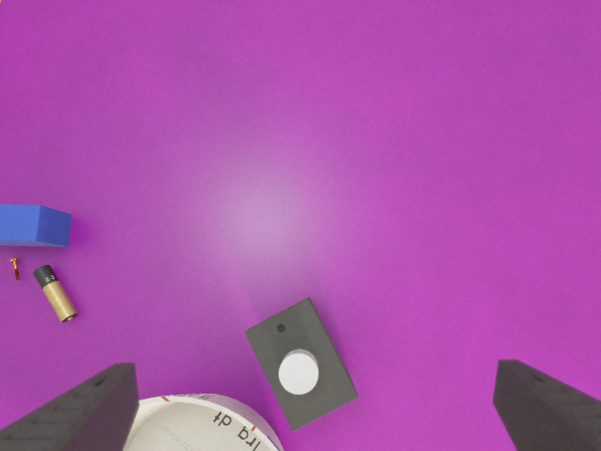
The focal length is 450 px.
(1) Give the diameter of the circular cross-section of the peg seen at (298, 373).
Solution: About 1.0in.
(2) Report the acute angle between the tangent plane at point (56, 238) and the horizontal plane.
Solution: About 90°.
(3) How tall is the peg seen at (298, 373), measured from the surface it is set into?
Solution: About 0.8in.
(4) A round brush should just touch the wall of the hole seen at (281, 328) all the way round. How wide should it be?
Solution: About 0.2in.
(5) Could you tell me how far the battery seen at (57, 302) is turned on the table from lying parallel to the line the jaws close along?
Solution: About 56°.
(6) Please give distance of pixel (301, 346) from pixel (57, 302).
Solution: About 8.5in.
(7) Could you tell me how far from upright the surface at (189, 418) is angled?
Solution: About 90°.
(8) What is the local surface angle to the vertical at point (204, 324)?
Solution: About 90°.
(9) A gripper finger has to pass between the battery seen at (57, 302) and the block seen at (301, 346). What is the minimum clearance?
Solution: About 6.1in.
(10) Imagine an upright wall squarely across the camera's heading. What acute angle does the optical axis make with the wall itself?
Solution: About 8°.
